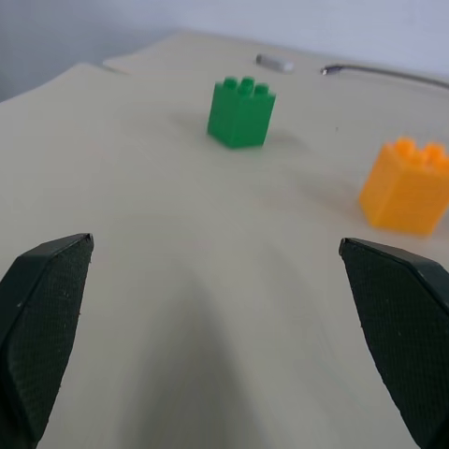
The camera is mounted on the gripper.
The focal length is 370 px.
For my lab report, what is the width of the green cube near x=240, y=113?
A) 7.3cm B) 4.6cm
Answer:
B
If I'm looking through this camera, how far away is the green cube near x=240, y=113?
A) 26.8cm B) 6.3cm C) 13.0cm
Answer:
A
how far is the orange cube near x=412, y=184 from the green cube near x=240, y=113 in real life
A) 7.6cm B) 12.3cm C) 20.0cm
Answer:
B
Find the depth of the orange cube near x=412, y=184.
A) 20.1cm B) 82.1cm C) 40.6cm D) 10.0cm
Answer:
A
